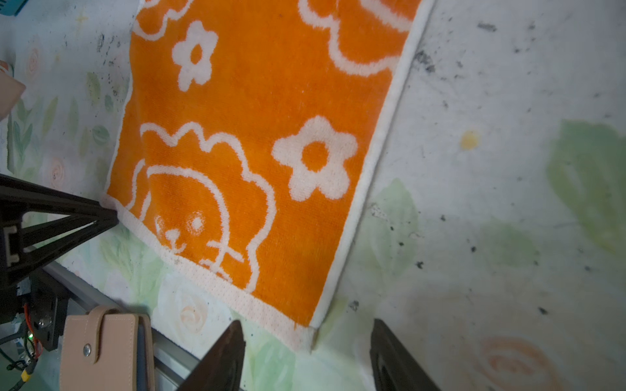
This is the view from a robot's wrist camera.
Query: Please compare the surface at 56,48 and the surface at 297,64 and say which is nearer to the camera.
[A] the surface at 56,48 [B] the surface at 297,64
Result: [B]
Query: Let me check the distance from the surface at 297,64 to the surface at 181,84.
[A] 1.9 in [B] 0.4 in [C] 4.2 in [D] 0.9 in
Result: [C]
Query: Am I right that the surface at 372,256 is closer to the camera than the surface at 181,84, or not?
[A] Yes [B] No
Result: [A]
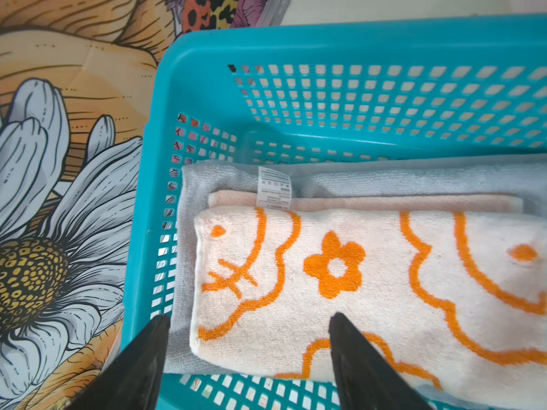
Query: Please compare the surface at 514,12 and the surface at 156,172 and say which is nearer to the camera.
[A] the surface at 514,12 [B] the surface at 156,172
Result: [B]
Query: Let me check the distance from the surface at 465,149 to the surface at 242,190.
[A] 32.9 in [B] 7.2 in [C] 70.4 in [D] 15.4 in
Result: [B]
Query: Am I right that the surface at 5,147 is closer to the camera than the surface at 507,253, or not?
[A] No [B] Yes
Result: [B]
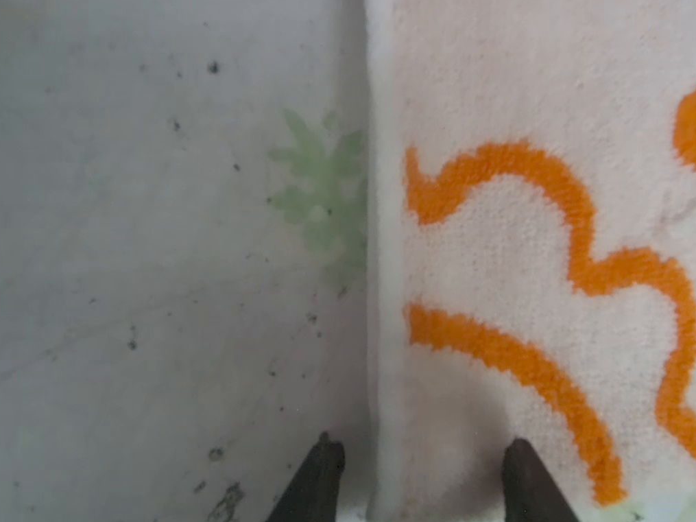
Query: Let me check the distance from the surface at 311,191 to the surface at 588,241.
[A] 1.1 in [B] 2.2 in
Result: [B]
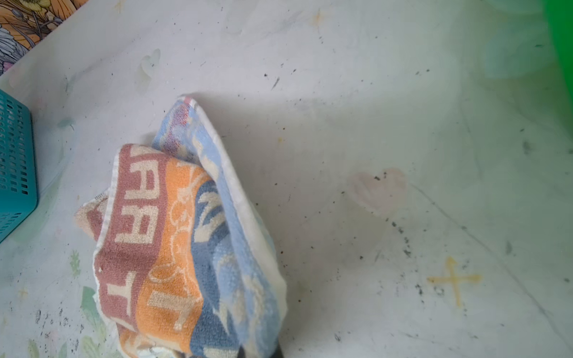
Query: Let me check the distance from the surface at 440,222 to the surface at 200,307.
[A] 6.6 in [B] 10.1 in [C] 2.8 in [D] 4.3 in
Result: [A]
